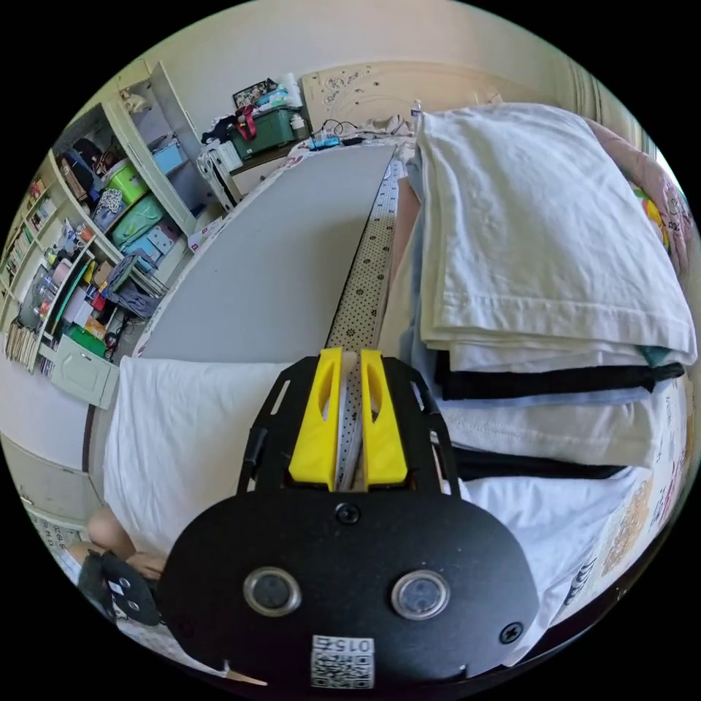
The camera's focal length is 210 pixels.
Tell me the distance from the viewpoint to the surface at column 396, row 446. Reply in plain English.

Along the camera's viewing axis, the surface at column 396, row 446 is 6.9 cm out.

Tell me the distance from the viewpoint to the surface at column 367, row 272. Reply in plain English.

Along the camera's viewing axis, the surface at column 367, row 272 is 31.9 cm out.

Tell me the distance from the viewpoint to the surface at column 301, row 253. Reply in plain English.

Along the camera's viewing axis, the surface at column 301, row 253 is 36.9 cm out.

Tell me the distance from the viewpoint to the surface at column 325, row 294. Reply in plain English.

Along the camera's viewing axis, the surface at column 325, row 294 is 30.9 cm out.

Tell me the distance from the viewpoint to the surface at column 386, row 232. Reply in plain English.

Along the camera's viewing axis, the surface at column 386, row 232 is 35.5 cm out.

